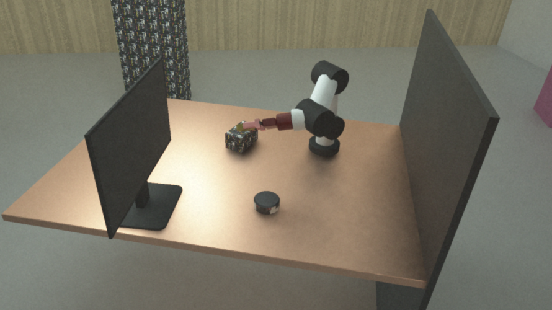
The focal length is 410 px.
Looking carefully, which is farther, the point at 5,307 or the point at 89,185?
the point at 5,307

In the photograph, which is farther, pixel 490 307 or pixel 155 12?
pixel 155 12

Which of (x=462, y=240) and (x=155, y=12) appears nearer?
(x=462, y=240)

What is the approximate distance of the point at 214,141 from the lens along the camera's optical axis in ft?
5.479

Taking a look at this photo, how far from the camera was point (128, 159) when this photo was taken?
111.8 cm

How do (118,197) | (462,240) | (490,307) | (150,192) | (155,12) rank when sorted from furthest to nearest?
(155,12) > (462,240) > (490,307) > (150,192) > (118,197)

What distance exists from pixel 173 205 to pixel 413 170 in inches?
32.69

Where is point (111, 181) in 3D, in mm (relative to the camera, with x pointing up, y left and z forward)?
(-67, 409, 1025)

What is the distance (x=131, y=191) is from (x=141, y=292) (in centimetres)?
87.9

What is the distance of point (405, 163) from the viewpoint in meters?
1.601

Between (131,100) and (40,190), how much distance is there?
54.1cm

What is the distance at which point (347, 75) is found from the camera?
146.1cm

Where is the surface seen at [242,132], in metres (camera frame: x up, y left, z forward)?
(0.088, 0.130, 1.609)

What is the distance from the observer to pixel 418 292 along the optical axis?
3.900 ft

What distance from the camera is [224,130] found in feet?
5.739

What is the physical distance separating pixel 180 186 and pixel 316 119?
1.683 ft

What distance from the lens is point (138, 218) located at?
4.123 ft

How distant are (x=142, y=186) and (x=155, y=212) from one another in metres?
0.100

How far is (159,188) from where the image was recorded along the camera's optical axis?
1383 millimetres

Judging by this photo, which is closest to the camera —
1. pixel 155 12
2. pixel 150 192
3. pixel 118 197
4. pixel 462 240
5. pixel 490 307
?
pixel 118 197

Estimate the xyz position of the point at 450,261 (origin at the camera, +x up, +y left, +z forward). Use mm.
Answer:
(-538, -883, 2087)

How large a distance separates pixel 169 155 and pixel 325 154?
1.970 ft

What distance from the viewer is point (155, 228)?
122.4cm
